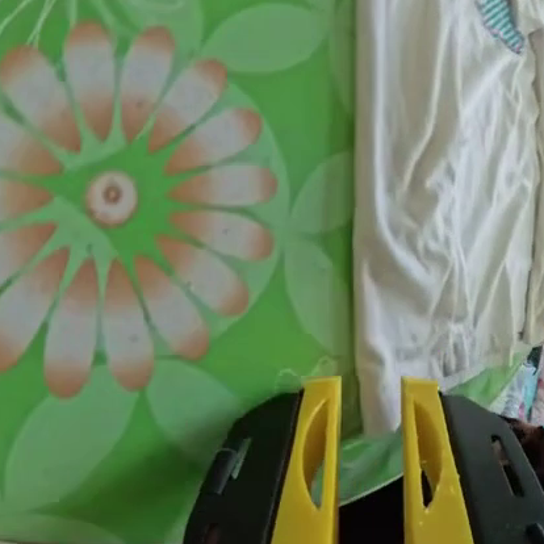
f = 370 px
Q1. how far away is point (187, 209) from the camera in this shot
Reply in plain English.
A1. The camera is 5.2 inches from point (187, 209).

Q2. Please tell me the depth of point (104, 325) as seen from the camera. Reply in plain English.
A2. Depth: 4.7 inches.

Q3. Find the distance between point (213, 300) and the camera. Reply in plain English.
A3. Roughly 5.5 inches from the viewpoint.

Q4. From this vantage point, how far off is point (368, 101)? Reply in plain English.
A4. About 6.7 inches from the camera.

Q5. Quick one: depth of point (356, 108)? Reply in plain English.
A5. Roughly 6.8 inches from the viewpoint.

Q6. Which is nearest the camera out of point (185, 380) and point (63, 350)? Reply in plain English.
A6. Closer: point (63, 350)

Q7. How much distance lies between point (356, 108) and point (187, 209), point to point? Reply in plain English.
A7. Around 3.8 inches, point to point.

